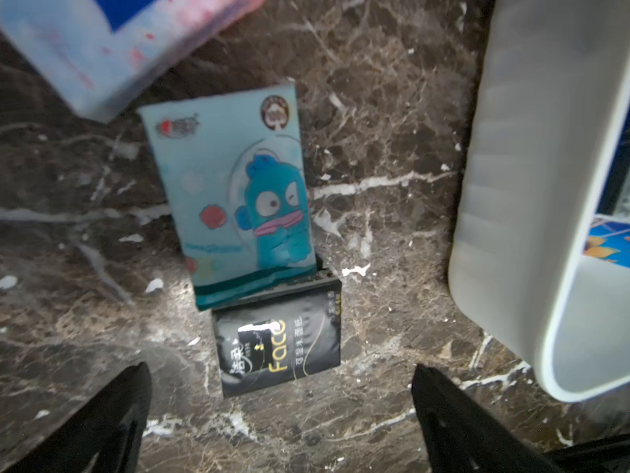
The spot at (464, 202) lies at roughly 6.4 inches from the camera.
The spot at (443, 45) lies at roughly 5.6 inches from the camera.
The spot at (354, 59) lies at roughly 4.9 inches from the camera.
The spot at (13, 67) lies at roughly 3.1 inches from the camera.
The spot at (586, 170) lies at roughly 4.2 inches from the camera.
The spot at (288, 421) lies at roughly 6.8 inches from the camera.
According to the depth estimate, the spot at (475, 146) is 6.1 inches from the camera.
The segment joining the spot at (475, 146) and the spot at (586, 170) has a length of 2.2 inches.
